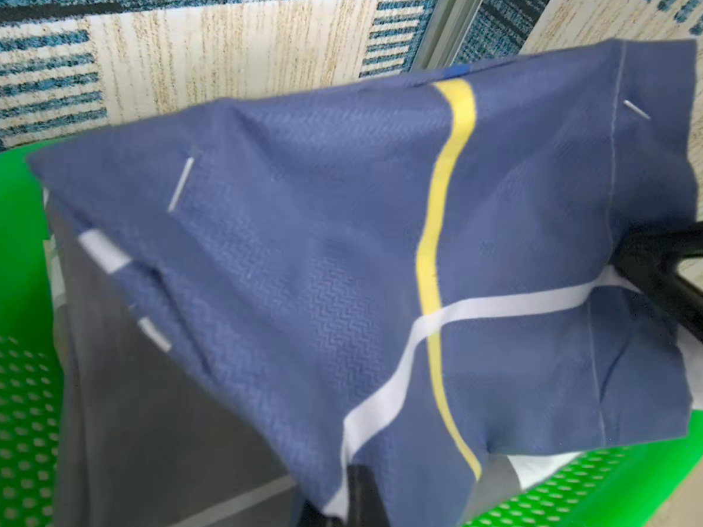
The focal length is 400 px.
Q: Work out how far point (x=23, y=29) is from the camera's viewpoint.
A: 21.3 cm
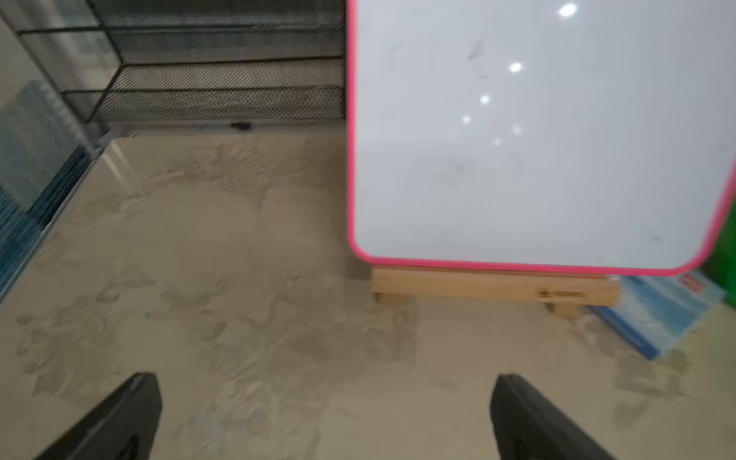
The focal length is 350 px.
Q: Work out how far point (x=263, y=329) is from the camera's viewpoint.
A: 33.1 cm
